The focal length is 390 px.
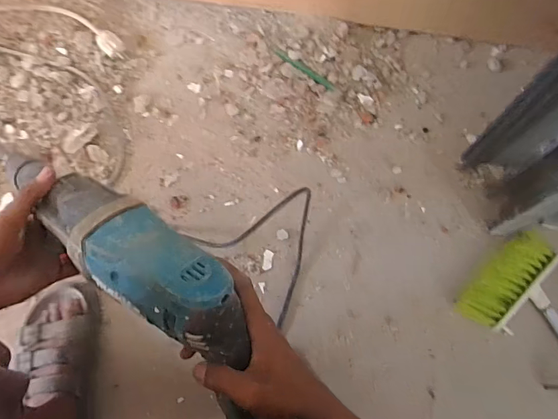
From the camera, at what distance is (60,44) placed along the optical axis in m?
0.711

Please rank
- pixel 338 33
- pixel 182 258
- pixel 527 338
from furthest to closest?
pixel 338 33
pixel 527 338
pixel 182 258

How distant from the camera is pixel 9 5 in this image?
27.56 inches

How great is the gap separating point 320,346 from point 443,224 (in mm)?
279

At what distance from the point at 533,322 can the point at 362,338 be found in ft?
0.860

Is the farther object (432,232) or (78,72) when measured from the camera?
(78,72)

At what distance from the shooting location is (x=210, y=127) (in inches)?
26.75

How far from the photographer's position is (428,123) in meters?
0.652

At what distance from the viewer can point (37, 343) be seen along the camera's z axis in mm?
583

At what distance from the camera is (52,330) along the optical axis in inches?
23.22

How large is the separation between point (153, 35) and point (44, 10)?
0.197m

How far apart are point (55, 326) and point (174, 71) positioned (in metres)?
0.467

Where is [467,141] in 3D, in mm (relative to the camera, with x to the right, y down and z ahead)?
(314, -111, 637)

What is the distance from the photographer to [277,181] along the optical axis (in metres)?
0.656

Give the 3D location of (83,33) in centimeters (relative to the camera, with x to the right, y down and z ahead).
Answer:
(-34.7, -31.3, 70.4)

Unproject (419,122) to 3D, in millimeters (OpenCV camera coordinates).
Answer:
(238, -147, 653)

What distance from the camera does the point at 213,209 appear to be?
657mm

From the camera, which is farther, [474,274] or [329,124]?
[329,124]

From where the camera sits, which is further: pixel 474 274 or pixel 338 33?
pixel 338 33

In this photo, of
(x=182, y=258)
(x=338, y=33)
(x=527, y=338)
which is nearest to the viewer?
(x=182, y=258)

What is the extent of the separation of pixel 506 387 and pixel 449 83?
0.499 metres

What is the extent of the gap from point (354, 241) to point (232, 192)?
8.66 inches

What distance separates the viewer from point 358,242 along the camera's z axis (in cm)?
62.9
